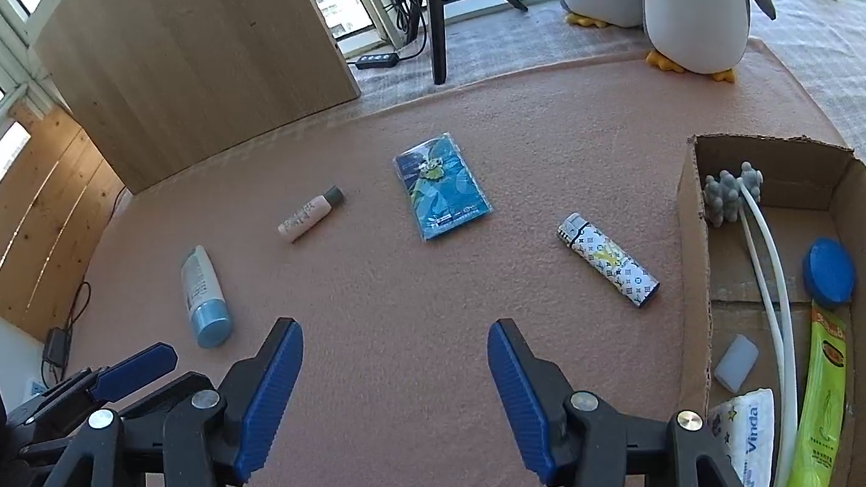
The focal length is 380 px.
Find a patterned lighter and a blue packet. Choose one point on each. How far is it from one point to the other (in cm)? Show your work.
Patterned lighter: at (609, 258), depth ≈ 21.9 cm
Blue packet: at (441, 188), depth ≈ 31.9 cm
Difference across the image ≈ 11.3 cm
Depth difference = 31.9 - 21.9 = 10.0 cm
Distance = sqrt(difference across the image^2 + depth difference^2) = sqrt(11.3^2 + 10.0^2) = 15.1 cm
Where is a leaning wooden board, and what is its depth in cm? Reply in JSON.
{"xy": [195, 34], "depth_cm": 42.1}
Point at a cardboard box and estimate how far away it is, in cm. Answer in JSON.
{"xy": [695, 268], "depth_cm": 16.3}
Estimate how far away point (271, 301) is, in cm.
33.4
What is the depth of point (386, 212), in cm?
33.7
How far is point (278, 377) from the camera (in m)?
0.09
